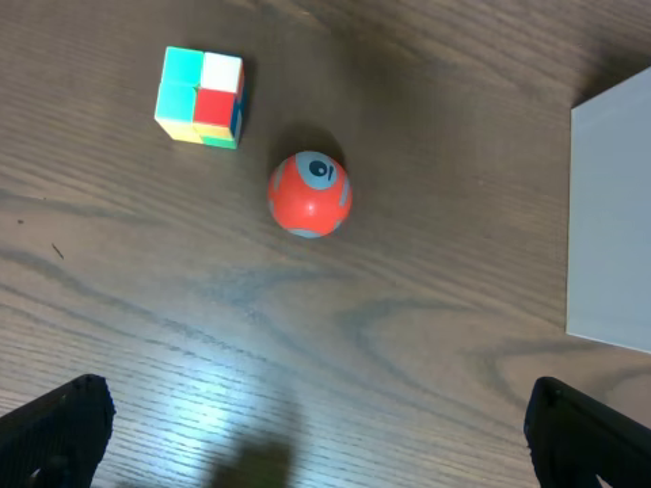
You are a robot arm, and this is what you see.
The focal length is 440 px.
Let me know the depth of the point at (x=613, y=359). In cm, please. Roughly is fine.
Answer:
36 centimeters.
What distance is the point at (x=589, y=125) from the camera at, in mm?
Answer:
345 millimeters.
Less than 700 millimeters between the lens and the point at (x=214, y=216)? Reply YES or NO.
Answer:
YES.
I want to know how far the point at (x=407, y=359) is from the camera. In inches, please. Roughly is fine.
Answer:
13 inches.
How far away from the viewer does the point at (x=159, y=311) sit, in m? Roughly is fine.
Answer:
0.32 meters.
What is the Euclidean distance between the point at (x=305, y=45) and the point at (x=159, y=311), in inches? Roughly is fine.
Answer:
9 inches.
